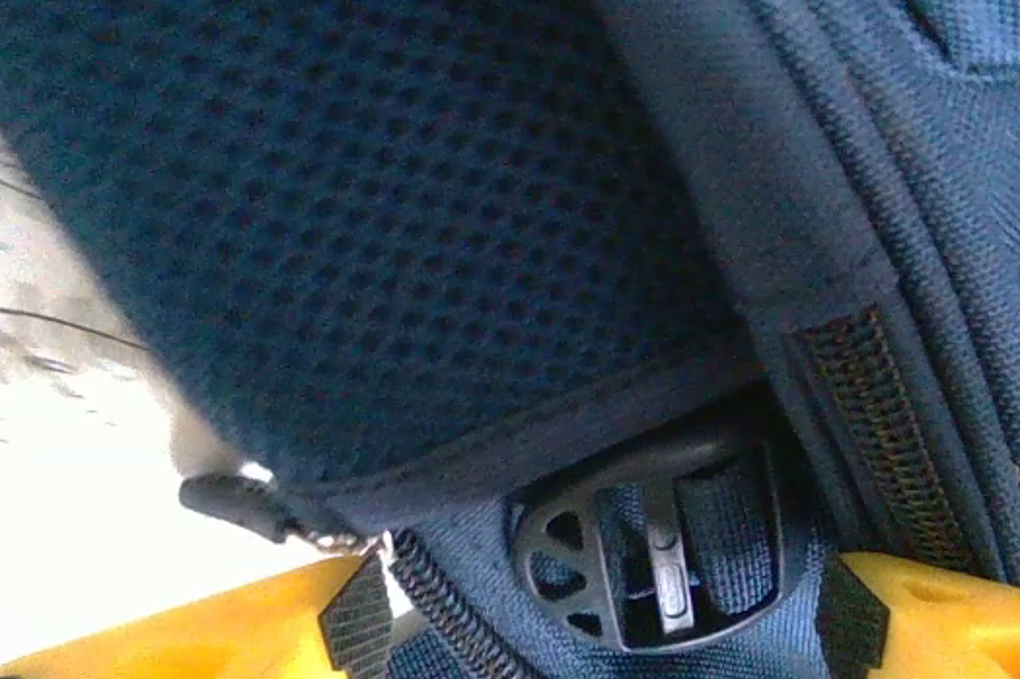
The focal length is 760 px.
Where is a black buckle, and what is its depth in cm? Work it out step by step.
Location: (668, 619)
Edge pixels: (536, 599), (790, 491)
Apparent size = sqrt((790 - 536)^2 + (599 - 491)^2) = 276 px
True size: about 3.5 cm
Depth = focal length * true size / apparent size = 760 * 3.5 / 276 = 9.6 cm
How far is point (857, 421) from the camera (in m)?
0.080
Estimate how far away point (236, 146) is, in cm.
8.0
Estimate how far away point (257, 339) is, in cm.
8.5
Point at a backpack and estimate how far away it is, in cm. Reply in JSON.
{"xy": [647, 226], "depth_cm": 8.8}
